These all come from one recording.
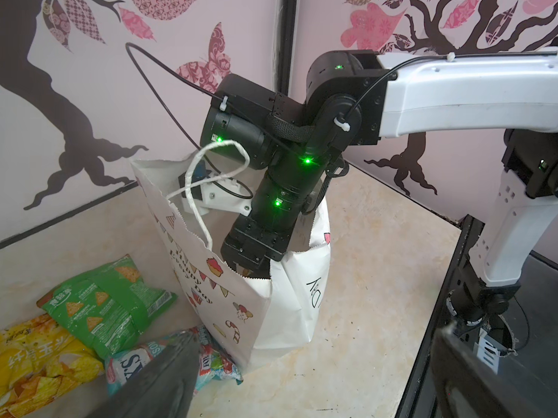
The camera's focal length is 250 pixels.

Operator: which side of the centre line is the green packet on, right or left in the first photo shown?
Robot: left
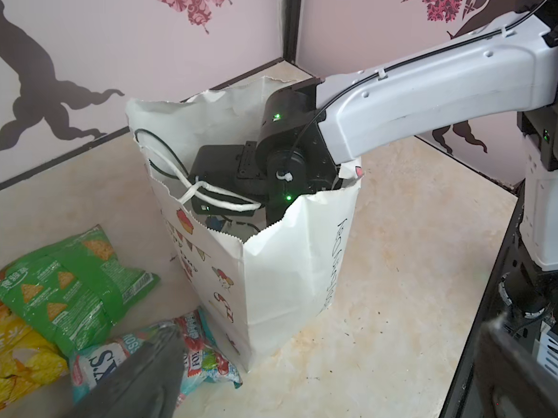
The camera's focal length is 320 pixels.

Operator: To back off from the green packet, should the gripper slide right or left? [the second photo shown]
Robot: right
